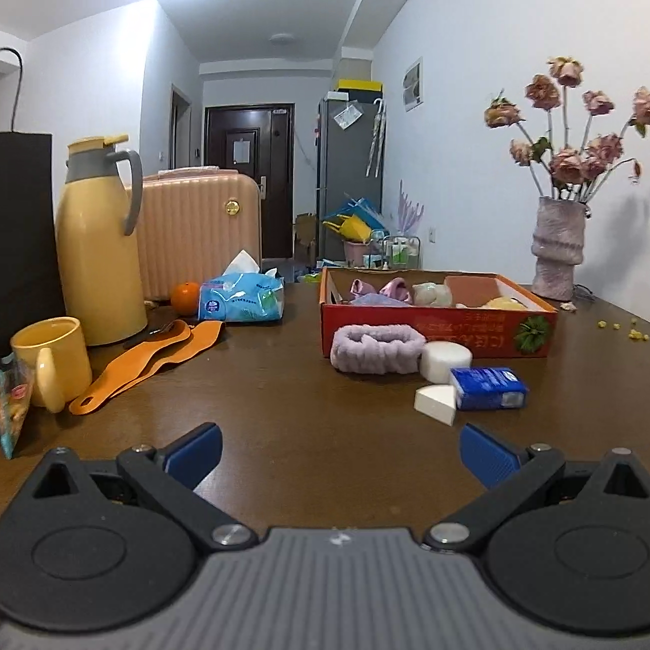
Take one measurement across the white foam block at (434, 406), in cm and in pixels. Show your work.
Actual size ≈ 3.4 cm
Edges: (433, 418), (438, 385)
Size in the image = √((438 - 433)² + (418 - 385)²) = 33 px
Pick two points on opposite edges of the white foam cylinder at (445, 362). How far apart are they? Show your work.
Actual size ≈ 5.6 cm
Edges: (420, 358), (467, 367)
Size in the image = √((467 - 420)² + (367 - 358)²) = 48 px
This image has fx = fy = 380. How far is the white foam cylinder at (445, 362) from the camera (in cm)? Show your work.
Depth = focal length · actual size / size in the image = 380 · 5.6 / 48 = 44.3 cm
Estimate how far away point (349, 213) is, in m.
2.971
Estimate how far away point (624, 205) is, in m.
0.724
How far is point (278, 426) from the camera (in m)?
0.337
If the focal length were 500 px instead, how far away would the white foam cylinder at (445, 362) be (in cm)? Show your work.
Depth = focal length · actual size / size in the image = 500 · 5.6 / 48 = 58.3 cm
